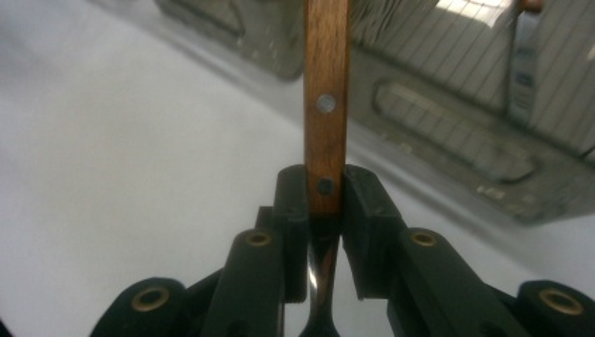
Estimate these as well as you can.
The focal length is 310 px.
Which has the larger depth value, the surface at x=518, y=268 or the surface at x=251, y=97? surface at x=251, y=97
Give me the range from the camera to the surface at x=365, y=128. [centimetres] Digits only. 21.1
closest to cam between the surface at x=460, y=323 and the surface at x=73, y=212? surface at x=460, y=323
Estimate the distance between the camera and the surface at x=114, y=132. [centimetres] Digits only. 23.3
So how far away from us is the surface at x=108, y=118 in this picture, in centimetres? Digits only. 23.8
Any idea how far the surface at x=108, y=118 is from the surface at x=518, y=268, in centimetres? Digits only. 29.8
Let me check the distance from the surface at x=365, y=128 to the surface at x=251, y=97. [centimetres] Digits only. 8.8
